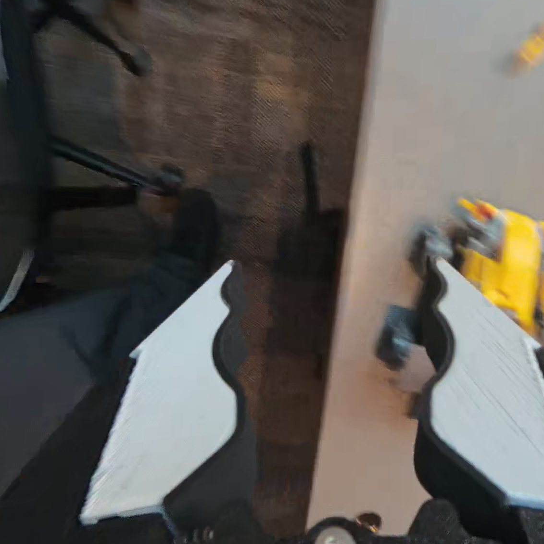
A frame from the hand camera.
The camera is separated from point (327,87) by 0.901 metres.
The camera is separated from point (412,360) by 0.299 metres.
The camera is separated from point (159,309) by 0.705 metres.
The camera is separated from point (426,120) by 0.278 metres.
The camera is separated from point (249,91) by 0.911 metres.
